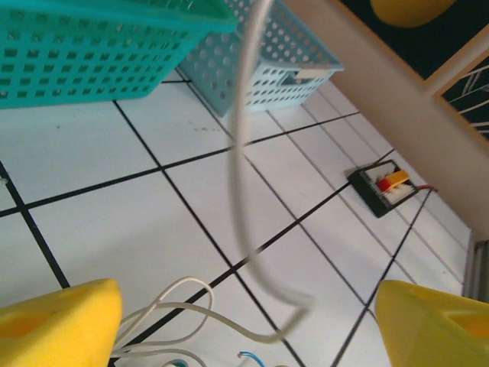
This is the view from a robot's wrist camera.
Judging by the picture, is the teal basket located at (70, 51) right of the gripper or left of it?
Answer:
left
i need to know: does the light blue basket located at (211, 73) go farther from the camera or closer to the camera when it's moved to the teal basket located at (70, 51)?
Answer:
closer
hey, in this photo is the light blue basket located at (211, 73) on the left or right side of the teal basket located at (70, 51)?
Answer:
right
